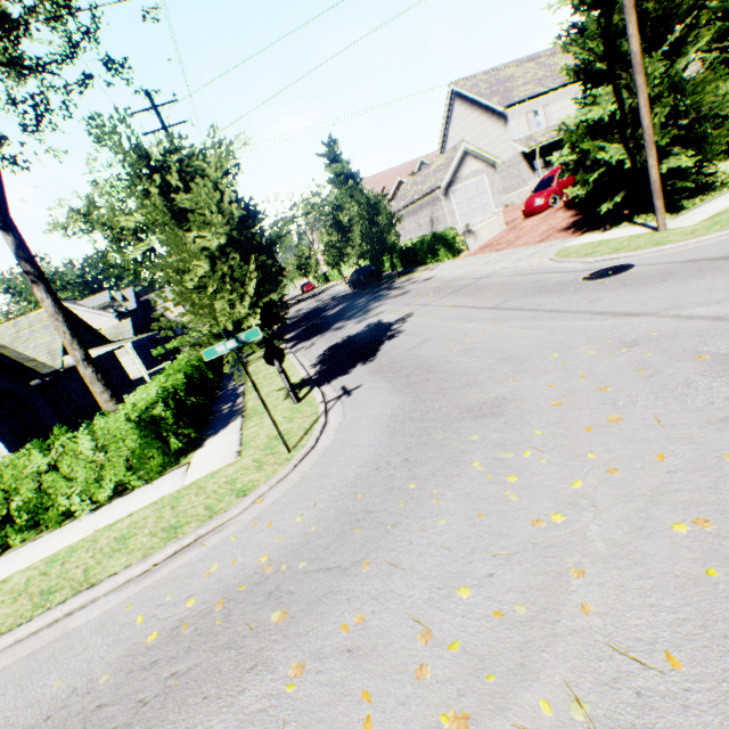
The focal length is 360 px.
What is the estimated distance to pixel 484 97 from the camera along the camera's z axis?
29.2 metres

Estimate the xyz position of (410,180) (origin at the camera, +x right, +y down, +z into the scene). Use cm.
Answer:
(451, -1798, 3562)

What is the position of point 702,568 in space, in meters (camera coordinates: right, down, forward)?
(2.35, 1.42, 2.53)

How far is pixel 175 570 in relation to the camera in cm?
492

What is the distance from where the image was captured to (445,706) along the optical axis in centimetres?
238

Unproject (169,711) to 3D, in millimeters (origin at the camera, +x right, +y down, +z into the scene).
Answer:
(-1670, 2964, 3115)

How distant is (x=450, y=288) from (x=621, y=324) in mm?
9361

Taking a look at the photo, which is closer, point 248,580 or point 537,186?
point 248,580

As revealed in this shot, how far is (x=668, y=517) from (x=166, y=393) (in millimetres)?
9181

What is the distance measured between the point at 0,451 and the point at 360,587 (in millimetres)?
19448

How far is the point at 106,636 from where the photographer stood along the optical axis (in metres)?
4.28

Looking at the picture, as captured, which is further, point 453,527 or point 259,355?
point 259,355

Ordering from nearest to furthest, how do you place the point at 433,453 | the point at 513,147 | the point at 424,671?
the point at 424,671, the point at 433,453, the point at 513,147

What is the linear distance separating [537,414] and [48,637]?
7.00 metres

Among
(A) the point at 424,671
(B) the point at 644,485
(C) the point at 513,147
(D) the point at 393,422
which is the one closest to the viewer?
(A) the point at 424,671

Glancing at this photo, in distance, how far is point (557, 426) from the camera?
451 cm

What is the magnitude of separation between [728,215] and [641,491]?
10.4m

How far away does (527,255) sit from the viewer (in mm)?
15203

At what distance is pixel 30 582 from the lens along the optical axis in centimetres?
596

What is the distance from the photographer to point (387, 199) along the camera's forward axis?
179 feet

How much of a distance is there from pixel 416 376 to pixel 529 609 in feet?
17.6

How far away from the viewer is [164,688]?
3.33 metres
